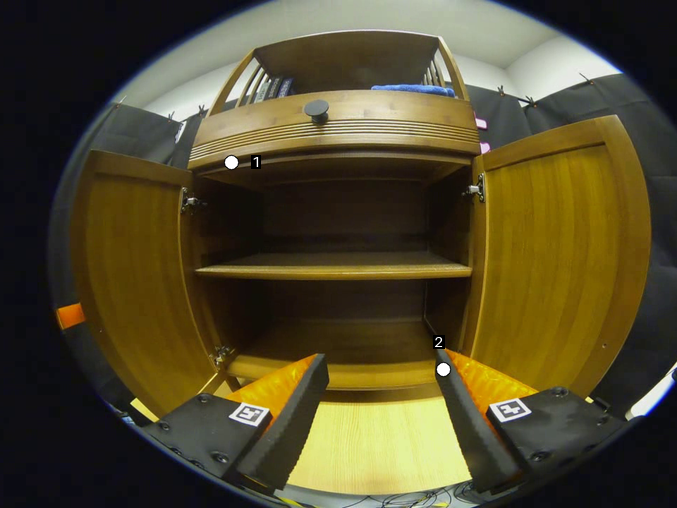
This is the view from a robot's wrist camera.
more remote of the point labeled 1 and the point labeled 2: The point labeled 1
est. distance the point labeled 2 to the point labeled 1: 0.45 m
